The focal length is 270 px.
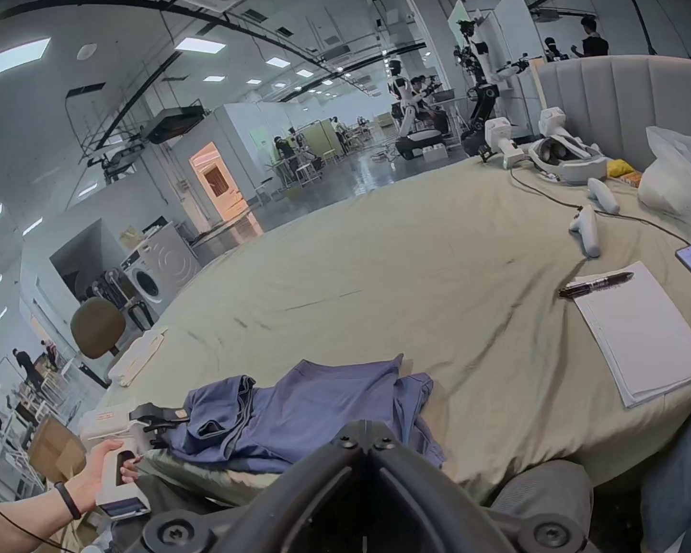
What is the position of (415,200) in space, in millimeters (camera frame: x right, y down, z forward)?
(220, -247, 838)

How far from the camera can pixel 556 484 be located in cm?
13.7

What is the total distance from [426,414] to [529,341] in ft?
0.522

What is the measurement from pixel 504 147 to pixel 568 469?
983 mm

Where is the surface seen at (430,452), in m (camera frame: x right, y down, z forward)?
(0.084, 0.176, 0.227)

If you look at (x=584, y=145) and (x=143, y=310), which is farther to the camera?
(x=143, y=310)

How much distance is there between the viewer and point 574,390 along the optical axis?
20.0cm

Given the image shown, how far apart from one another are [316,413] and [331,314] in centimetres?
21.8

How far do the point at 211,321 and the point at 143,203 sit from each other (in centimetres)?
780.3

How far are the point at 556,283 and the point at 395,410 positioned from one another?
304 millimetres

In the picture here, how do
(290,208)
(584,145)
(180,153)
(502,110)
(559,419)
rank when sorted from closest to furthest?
(559,419), (584,145), (502,110), (290,208), (180,153)

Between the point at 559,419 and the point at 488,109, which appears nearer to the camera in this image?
the point at 559,419

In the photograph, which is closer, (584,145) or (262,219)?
(584,145)

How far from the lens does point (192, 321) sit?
2.716 feet

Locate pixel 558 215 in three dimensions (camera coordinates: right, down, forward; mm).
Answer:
(450, -145, 457)

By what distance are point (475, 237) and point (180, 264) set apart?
2.938 metres

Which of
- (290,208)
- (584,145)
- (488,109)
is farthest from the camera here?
(290,208)

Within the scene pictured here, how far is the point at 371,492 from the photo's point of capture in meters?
0.075

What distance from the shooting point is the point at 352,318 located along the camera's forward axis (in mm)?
473

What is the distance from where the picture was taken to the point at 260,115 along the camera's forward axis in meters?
6.510

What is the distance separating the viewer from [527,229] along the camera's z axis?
0.465 metres

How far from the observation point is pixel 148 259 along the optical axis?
89.49 inches

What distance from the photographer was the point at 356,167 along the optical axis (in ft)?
16.642
